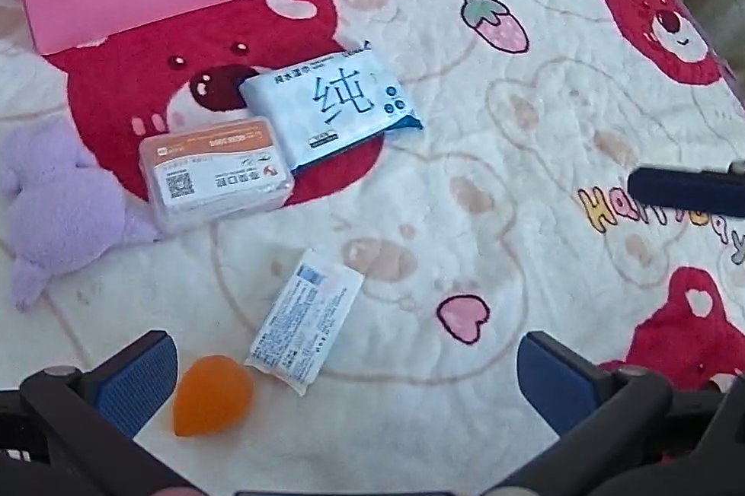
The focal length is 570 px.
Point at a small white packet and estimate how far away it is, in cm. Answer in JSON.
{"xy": [306, 319], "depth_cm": 33.7}
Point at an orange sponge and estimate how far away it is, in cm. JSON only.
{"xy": [212, 395], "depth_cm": 29.9}
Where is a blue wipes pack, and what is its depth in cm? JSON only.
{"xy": [337, 106], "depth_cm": 41.4}
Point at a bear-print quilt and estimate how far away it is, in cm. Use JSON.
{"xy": [489, 208], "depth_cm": 43.7}
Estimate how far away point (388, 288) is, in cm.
38.2
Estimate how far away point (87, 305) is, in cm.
32.0
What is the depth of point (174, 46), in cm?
41.0
